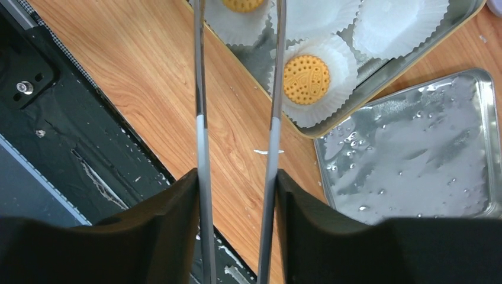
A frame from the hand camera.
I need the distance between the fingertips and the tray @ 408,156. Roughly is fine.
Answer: 23 centimetres
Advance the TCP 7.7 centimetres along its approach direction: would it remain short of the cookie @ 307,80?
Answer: yes
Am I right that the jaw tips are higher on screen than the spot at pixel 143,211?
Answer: yes
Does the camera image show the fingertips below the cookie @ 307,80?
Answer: yes
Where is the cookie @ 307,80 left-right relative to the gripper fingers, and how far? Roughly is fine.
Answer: 6 centimetres to the right
